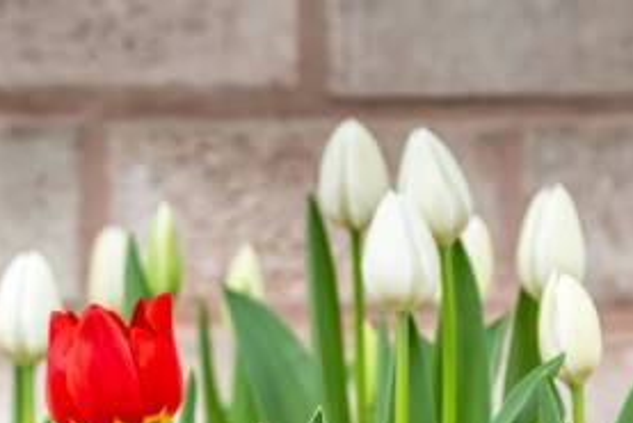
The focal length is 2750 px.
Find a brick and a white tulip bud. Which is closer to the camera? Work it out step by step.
Brick: pixel (254, 188), depth ≈ 170.9 cm
White tulip bud: pixel (401, 257), depth ≈ 117.7 cm
Compare the depths: 117.7 < 170.9
Closer: white tulip bud
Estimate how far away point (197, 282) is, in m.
1.716
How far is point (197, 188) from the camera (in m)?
1.713
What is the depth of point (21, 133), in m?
1.701
